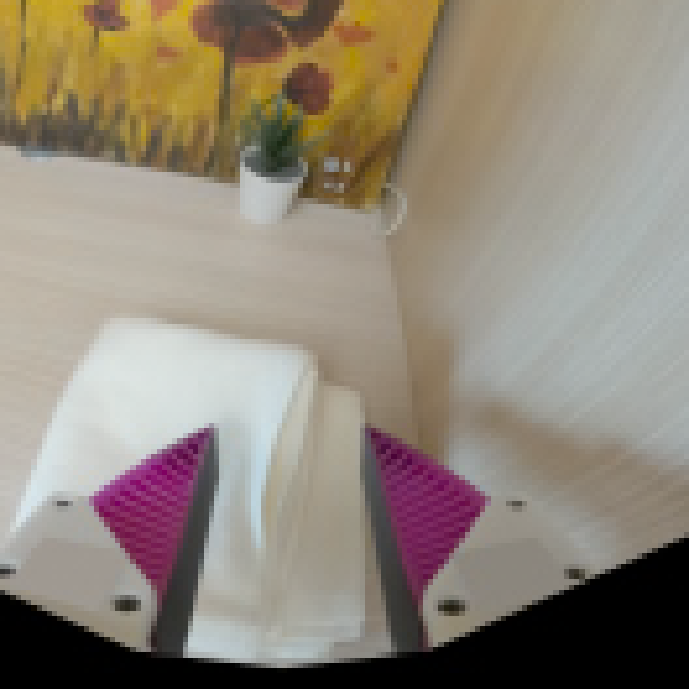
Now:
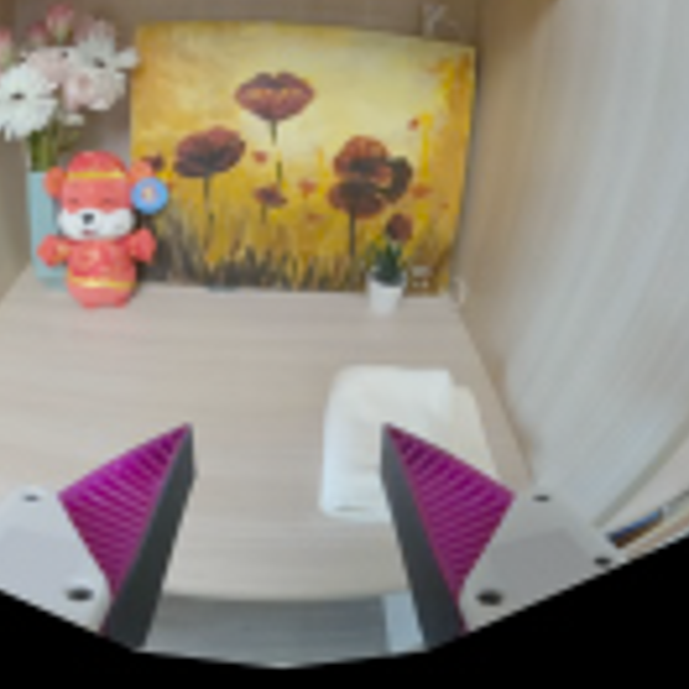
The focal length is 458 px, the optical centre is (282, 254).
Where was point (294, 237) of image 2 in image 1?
[135, 82]
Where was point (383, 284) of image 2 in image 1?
[263, 175]
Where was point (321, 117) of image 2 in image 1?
out of view
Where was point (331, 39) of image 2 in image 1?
out of view
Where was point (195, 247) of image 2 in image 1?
[4, 90]
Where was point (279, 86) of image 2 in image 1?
out of view
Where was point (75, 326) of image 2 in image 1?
out of view
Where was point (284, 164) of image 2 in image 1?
out of view
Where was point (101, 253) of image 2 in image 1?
out of view
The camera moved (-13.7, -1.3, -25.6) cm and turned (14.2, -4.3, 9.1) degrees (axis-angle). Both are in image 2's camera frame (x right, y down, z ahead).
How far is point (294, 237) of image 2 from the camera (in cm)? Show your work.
Same point in image 1: (135, 82)
Lens distortion: too large to triangulate
Estimated depth ≈ 67.4 cm
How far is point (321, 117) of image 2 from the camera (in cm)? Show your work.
Same point in image 1: out of view, so can't triangulate
Estimated depth ≈ 61.3 cm
